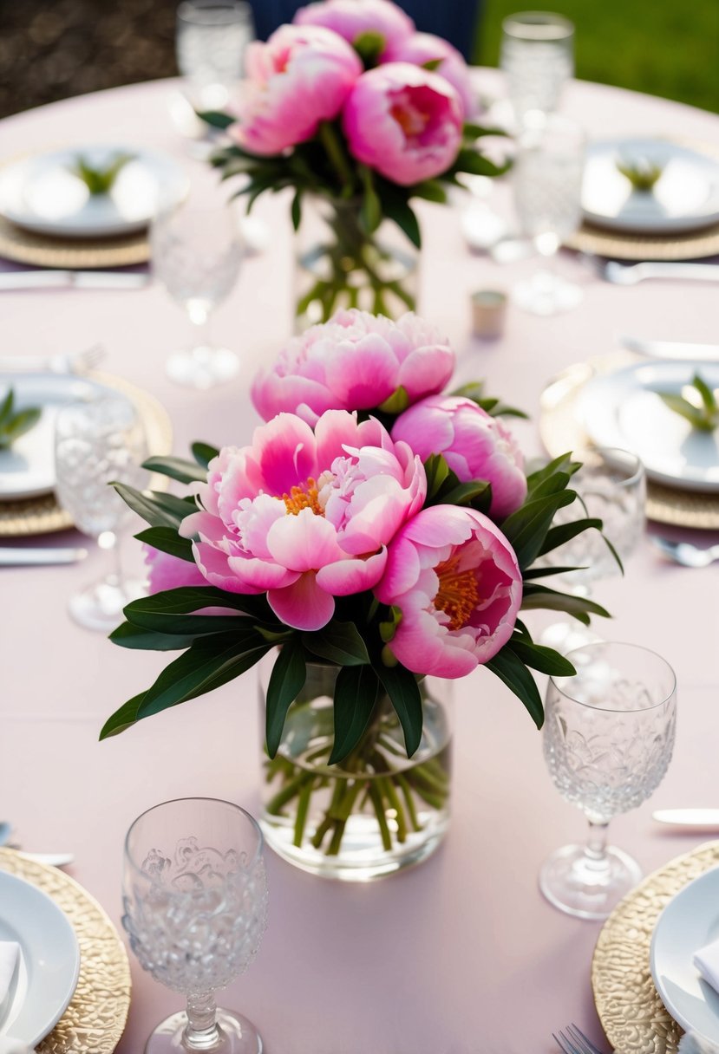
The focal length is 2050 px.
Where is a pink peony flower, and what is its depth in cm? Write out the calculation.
Location: (304, 513)
Edge pixels: (201, 570), (412, 454)
Apparent span = √((412 − 201)² + (570 − 454)²) = 241 px
Physical span ≈ 12.7 cm
Depth = focal length × physical span / apparent span = 2050 × 12.7 / 241 = 108.0 cm
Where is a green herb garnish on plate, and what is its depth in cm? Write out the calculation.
Location: (101, 172)
Edge pixels: (78, 178), (133, 159)
Apparent span = √((133 − 78)² + (178 − 159)²) = 58 px
Physical span ≈ 5.8 cm
Depth = focal length × physical span / apparent span = 2050 × 5.8 / 58 = 205.0 cm
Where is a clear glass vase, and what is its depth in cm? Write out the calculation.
Location: (356, 790)
Edge pixels: (264, 800), (449, 770)
Apparent span = √((449 − 264)² + (800 − 770)²) = 187 px
Physical span ≈ 11.5 cm
Depth = focal length × physical span / apparent span = 2050 × 11.5 / 187 = 126.1 cm
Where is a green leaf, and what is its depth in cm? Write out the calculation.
Location: (197, 603)
Edge pixels: (127, 605), (267, 603)
Apparent span = √((267 − 127)² + (605 − 603)²) = 140 px
Physical span ≈ 7.7 cm
Depth = focal length × physical span / apparent span = 2050 × 7.7 / 140 = 112.8 cm
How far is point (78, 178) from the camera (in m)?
2.09
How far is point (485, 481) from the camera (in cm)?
112.0
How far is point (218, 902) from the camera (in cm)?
107.7
